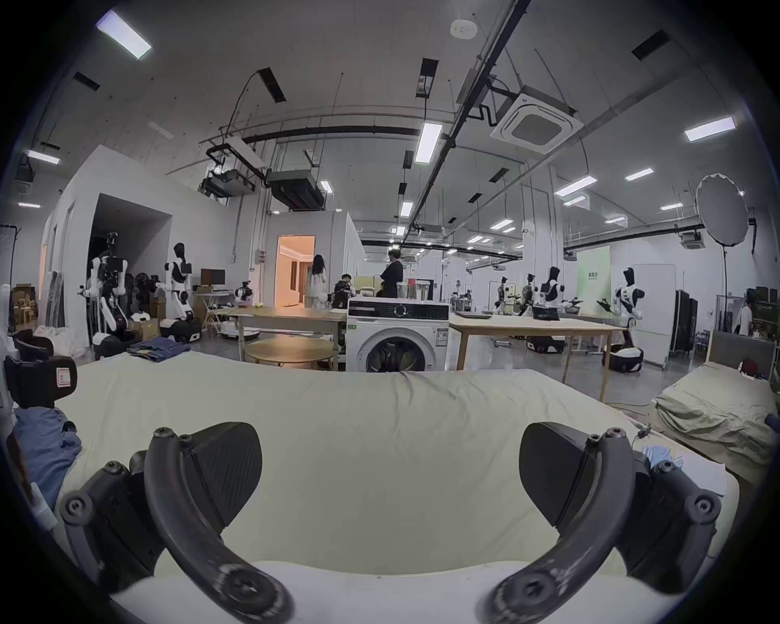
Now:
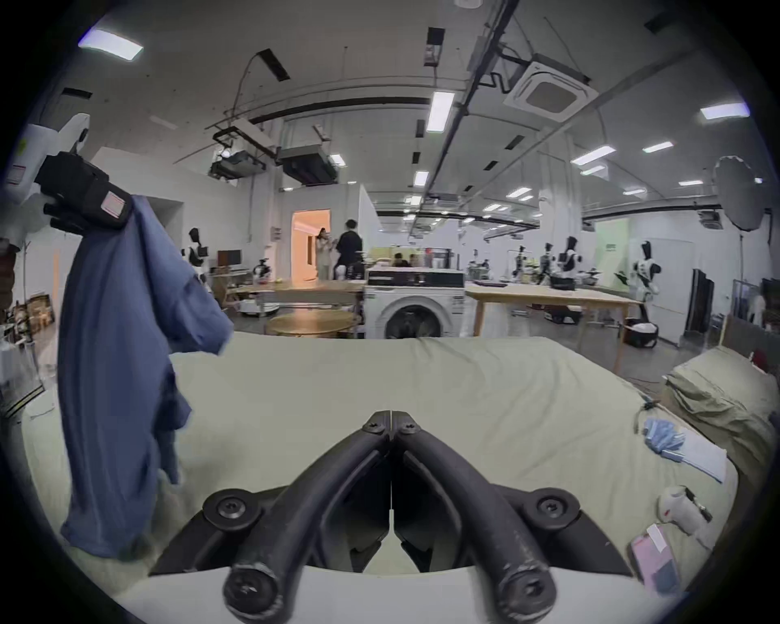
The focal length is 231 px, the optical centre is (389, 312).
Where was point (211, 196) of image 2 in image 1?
[200, 212]
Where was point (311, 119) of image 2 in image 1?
[302, 144]
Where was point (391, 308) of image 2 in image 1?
[373, 340]
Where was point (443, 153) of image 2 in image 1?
[429, 185]
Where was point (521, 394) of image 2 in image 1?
[511, 432]
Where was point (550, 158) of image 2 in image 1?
[533, 190]
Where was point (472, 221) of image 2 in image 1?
[455, 252]
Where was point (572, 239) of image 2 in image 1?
[554, 269]
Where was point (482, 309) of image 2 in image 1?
[465, 341]
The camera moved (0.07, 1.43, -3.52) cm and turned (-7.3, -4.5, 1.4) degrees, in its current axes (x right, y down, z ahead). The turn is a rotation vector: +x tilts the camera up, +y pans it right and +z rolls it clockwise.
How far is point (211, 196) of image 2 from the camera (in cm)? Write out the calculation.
Match in image 1: (200, 212)
Lens distortion: too large to triangulate
Estimated depth ≈ 390.7 cm
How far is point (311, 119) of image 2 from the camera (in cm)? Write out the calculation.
Match in image 1: (302, 144)
Lens distortion: too large to triangulate
Estimated depth ≈ 480.8 cm
